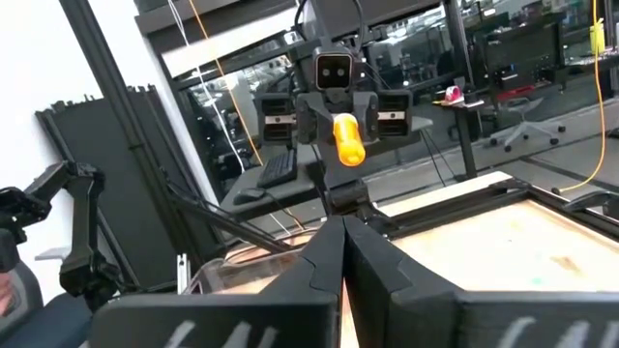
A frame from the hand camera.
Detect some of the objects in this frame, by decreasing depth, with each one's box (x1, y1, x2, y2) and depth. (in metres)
- office chair: [489, 97, 566, 152], 3.444 m
- yellow bottle: [590, 18, 605, 54], 2.324 m
- black monitor: [476, 15, 565, 94], 2.016 m
- black keyboard: [257, 150, 297, 188], 1.227 m
- black computer mouse: [233, 188, 266, 205], 1.054 m
- clear plastic container: [184, 250, 299, 294], 0.605 m

